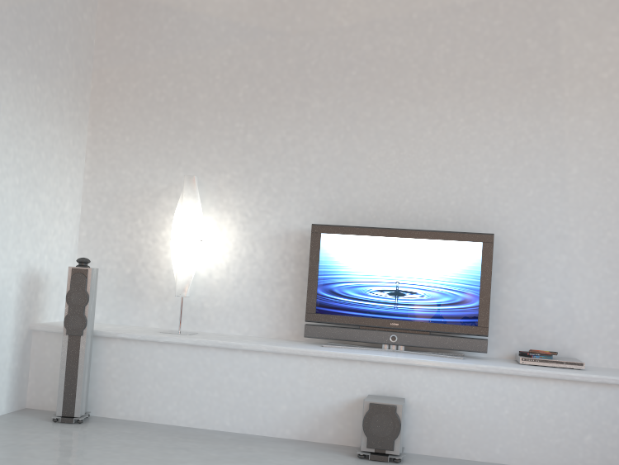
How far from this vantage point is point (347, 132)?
19.3ft

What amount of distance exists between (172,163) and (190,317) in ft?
4.25

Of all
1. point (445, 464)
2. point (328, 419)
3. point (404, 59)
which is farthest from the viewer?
point (404, 59)

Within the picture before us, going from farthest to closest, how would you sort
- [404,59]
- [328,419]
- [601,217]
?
1. [404,59]
2. [601,217]
3. [328,419]

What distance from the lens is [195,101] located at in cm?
614

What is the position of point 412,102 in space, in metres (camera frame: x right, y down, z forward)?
(0.81, -1.02, 5.81)

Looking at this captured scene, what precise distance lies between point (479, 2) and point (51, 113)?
3457 millimetres

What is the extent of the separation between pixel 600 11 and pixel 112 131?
401 centimetres

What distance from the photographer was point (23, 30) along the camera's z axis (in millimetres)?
5285

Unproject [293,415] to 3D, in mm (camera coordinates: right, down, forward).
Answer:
(-115, 1299, 5187)

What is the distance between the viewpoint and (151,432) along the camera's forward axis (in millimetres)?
5052

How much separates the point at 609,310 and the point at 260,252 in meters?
2.68

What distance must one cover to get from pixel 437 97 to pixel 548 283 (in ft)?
5.44

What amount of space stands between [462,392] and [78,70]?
158 inches

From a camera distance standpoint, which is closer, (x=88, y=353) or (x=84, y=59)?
(x=88, y=353)

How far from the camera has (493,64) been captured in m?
5.71

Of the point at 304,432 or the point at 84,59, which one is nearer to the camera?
the point at 304,432

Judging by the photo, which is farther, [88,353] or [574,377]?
[88,353]

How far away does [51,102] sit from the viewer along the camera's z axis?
5705 mm

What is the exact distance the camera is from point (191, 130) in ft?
20.1

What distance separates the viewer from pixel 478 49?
5.74 meters

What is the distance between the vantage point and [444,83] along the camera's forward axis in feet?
18.9

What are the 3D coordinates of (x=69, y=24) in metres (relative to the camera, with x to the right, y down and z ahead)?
(-1.94, -1.69, 5.92)
